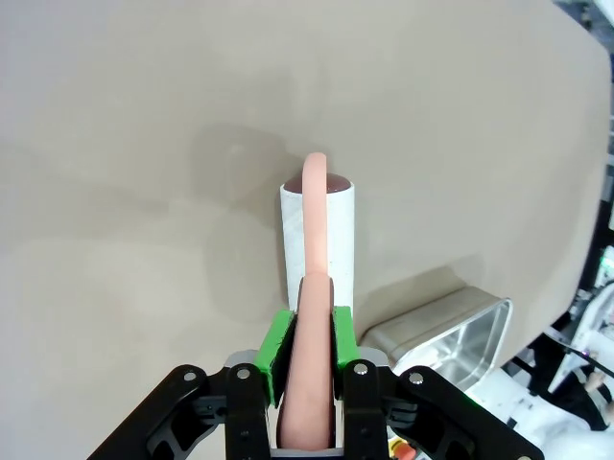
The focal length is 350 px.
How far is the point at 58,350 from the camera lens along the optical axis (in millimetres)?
182

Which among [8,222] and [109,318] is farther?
[109,318]

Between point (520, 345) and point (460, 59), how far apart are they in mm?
534

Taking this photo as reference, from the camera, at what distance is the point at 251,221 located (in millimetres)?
222

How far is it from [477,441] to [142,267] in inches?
7.65

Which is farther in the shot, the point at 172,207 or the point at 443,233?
the point at 443,233

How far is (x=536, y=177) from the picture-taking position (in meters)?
0.380

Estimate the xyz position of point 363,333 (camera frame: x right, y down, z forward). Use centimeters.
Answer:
(5.2, 9.1, 30.9)

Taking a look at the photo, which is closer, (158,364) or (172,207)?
(172,207)

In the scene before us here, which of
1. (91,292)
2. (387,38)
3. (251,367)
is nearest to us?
(251,367)

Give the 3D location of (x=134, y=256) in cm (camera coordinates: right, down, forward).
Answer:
(-10.3, 1.3, 19.3)

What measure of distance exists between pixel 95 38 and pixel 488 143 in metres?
0.341

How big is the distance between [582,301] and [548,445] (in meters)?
1.230

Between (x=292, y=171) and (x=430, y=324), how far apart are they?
0.190 m

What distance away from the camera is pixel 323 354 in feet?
0.396

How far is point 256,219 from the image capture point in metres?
0.223

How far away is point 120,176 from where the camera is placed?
17.4 cm

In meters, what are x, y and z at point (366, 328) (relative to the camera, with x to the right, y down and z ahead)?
(0.055, 0.085, 0.308)

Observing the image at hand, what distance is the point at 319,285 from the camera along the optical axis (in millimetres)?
158

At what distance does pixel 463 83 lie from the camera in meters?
0.269

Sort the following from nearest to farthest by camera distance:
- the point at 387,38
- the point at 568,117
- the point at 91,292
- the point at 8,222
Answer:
1. the point at 8,222
2. the point at 91,292
3. the point at 387,38
4. the point at 568,117

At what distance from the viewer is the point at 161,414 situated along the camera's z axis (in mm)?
83

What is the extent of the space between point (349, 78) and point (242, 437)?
217 mm
